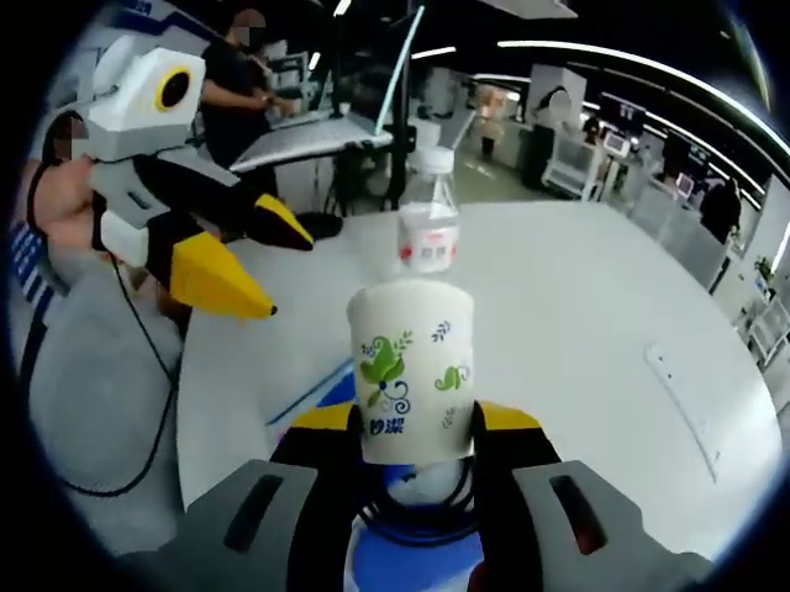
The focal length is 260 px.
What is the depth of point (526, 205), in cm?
57.7
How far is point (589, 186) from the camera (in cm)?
181.7
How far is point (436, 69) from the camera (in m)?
3.41
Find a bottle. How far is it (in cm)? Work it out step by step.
Position in the image: (428, 222)
Edges: (399, 210), (457, 210)
Size in the image = 457 - 399 = 58 px
Actual size ≈ 5.3 cm
Distance from the camera = focal length × actual size / size in the image = 260 × 5.3 / 58 = 23.8 cm
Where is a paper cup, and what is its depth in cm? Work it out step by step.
Position in the image: (410, 323)
Edges: (354, 371), (472, 371)
Size in the image = 472 - 354 = 118 px
Actual size ≈ 5.2 cm
Distance from the camera = focal length × actual size / size in the image = 260 × 5.2 / 118 = 11.5 cm
